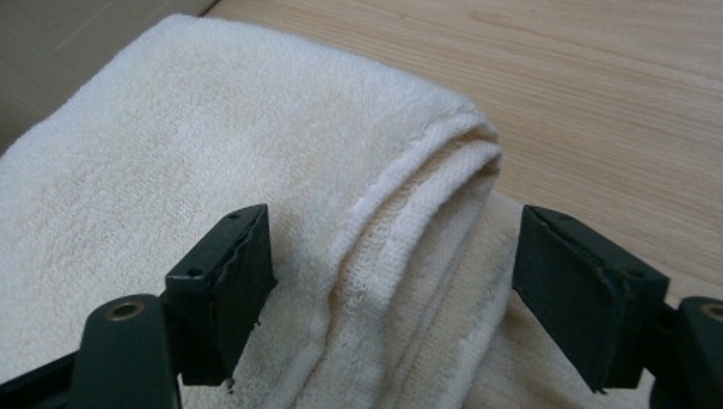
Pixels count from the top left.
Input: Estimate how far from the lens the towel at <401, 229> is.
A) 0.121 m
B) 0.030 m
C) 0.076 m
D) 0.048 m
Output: C
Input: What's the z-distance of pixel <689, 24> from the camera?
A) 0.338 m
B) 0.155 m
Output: B
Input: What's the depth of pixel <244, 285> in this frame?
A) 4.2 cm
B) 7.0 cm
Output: B
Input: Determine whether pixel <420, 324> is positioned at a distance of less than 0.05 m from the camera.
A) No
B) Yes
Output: A
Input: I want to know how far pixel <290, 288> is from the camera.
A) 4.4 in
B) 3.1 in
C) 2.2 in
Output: B
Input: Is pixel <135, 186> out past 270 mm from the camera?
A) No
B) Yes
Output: A
